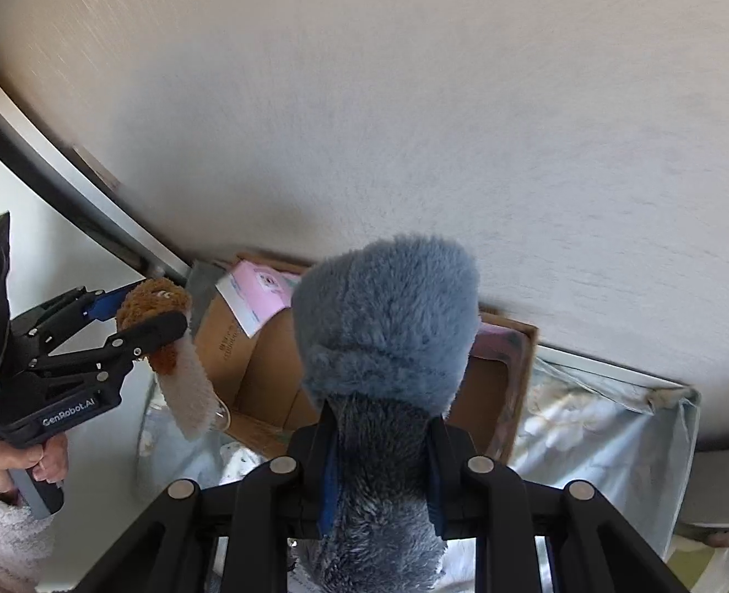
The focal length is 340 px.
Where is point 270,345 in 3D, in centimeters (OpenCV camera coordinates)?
(-11.4, 5.8, 39.4)

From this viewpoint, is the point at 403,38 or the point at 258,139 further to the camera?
the point at 258,139

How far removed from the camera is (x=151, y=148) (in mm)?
219

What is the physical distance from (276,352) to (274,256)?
0.123 m

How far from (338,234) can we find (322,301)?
15.4 cm

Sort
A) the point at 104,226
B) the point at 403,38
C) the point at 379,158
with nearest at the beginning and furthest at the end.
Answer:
the point at 403,38 < the point at 379,158 < the point at 104,226

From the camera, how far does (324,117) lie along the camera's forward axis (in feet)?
0.496

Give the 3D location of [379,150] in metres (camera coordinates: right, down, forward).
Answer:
(0.007, -0.074, 0.161)

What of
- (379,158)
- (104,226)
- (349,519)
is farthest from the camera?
(104,226)

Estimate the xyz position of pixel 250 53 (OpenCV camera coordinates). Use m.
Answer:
(-0.055, -0.115, 0.124)

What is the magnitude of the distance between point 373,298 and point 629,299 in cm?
18.8

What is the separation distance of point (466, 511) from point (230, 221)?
0.987ft

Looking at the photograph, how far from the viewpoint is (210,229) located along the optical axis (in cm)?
32.7

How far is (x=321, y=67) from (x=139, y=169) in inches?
9.30

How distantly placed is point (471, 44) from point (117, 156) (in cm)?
31.8

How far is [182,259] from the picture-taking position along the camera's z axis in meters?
0.453

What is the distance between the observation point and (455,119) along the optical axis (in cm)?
12.7

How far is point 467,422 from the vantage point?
296 mm

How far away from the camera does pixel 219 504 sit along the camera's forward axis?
0.208 feet

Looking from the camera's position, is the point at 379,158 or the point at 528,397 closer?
the point at 379,158

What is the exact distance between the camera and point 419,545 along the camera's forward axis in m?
0.077

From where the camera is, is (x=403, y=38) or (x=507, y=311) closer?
(x=403, y=38)

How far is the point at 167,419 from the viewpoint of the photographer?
1.297ft
